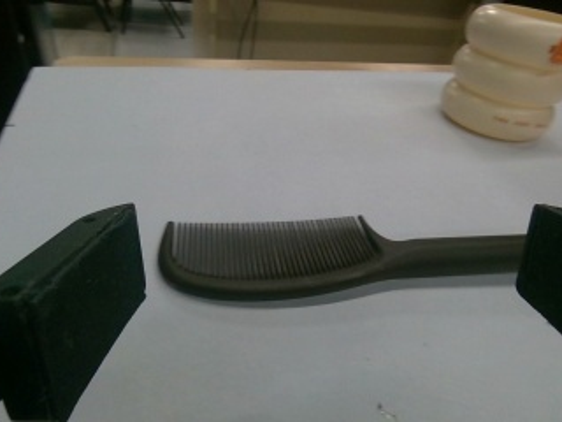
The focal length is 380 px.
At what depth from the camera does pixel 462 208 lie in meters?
0.249

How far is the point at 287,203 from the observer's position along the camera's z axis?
0.752ft

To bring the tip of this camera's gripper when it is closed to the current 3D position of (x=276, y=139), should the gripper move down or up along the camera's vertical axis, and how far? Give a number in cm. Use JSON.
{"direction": "up", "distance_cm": 5.6}

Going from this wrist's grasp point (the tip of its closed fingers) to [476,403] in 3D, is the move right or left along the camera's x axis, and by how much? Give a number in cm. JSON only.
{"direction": "right", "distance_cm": 6.2}

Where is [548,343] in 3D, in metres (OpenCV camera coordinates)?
(0.122, 0.060, 0.169)

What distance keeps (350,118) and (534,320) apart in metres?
0.222

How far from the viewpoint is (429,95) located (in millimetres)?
419

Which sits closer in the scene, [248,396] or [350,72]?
[248,396]

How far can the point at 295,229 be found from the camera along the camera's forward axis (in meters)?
0.210

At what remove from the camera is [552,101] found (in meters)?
0.316

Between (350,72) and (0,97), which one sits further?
(0,97)

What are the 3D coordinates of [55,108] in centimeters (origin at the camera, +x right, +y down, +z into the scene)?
(-16.9, -7.7, 28.8)

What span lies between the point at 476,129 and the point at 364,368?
27.7 cm

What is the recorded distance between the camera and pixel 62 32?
270.6cm

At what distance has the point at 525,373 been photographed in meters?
0.155

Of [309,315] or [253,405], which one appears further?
[309,315]

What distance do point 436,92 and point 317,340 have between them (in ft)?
1.218

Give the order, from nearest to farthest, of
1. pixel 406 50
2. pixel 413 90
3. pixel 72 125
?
pixel 72 125 < pixel 413 90 < pixel 406 50

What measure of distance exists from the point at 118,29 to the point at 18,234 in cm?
320.0

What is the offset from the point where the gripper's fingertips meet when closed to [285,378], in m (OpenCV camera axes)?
(-0.011, 0.061, 0.032)

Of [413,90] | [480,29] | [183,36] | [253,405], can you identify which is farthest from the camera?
[183,36]

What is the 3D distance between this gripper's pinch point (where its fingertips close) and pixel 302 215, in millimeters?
110

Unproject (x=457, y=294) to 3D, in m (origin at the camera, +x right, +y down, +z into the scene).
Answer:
(0.088, 0.041, 0.187)

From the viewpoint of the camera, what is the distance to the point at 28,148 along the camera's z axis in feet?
0.791

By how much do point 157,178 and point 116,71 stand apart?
0.614ft

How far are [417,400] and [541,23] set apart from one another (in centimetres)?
30.2

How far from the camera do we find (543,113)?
0.326 m
